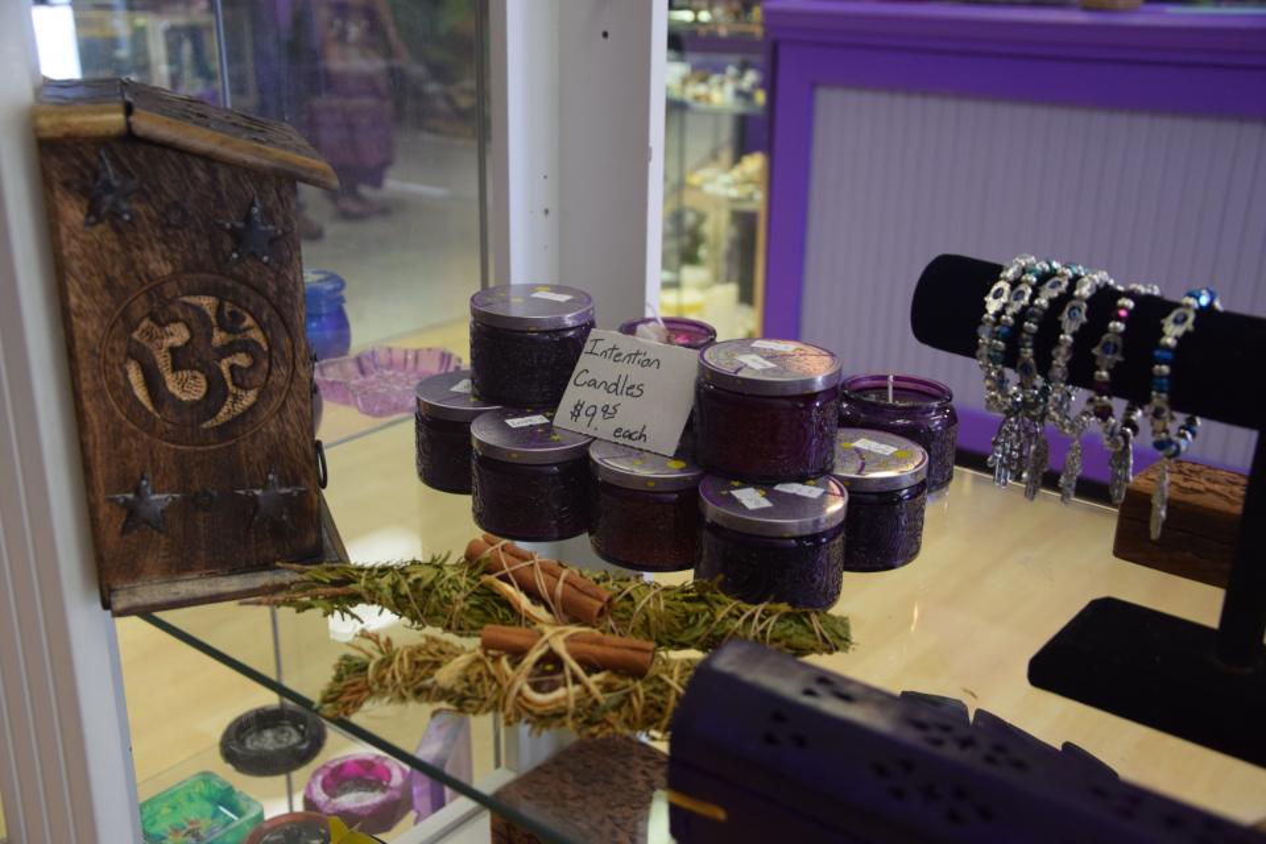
Decide: the silver candle lid seen at 773,505 or the carved wooden box seen at 185,340, larger in actual size.

the carved wooden box

Looking at the picture, what's the actual width of the purple candle jar seen at 774,540?

6.9 cm

What's the minimum gripper opening that fits around the carved wooden box seen at 185,340?

11.0 cm

From the image, estimate how long the cedar smudge bundle seen at 522,608 really is.

28.0 cm

What is the real-world size of the cinnamon stick bundle seen at 578,648 at its longest?

7.9 cm

